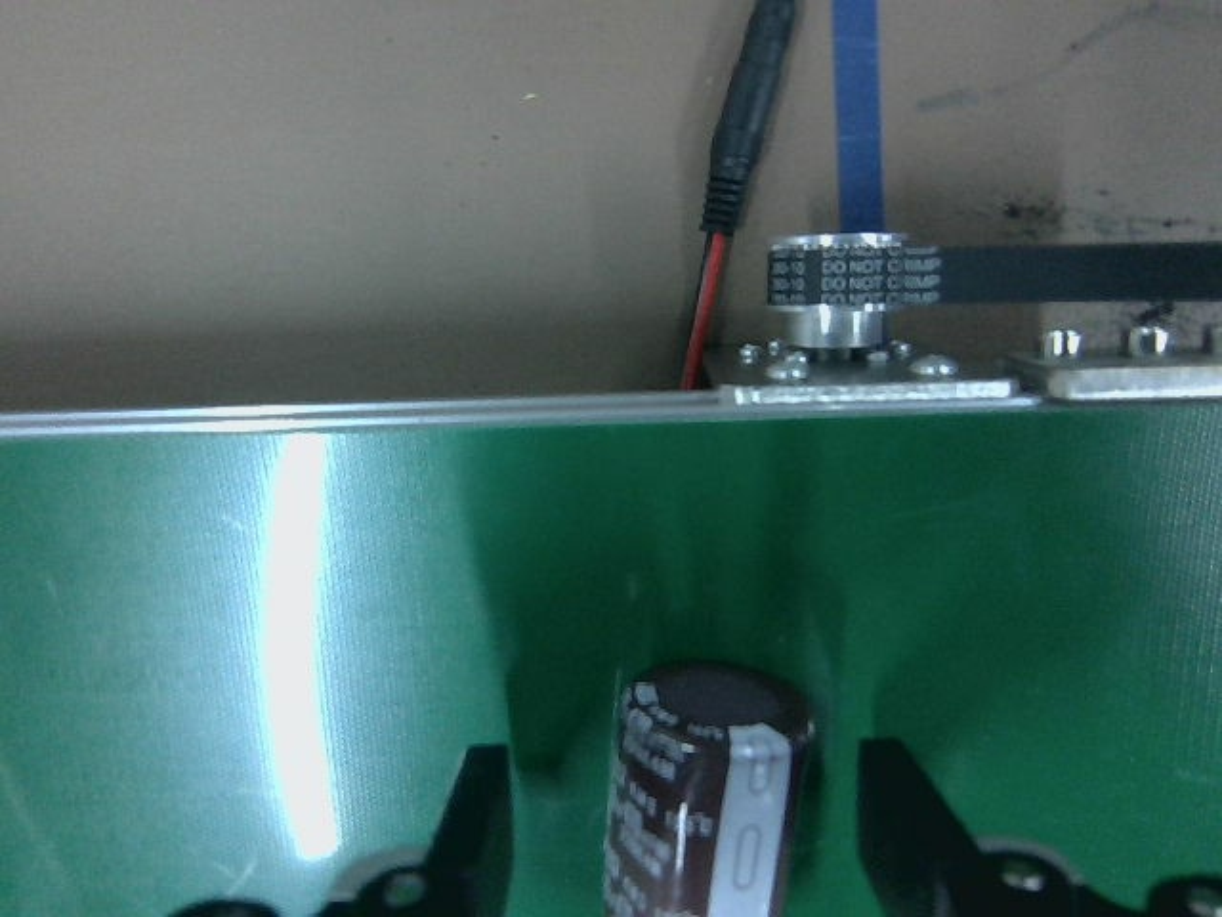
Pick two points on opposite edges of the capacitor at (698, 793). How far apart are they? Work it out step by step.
Real size ≈ 2.9 cm
Endpoints: (610, 785), (795, 802)
Size in the image = √((795 - 610)² + (802 - 785)²) = 186 px
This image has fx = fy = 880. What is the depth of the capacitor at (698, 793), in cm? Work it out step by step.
Depth = focal length × real size / size in the image = 880 × 2.9 / 186 = 13.7 cm
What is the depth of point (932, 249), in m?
0.15
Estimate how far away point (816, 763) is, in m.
0.16
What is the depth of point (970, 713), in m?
0.15
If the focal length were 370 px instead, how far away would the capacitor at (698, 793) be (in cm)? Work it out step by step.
Depth = focal length × real size / size in the image = 370 × 2.9 / 186 = 5.8 cm
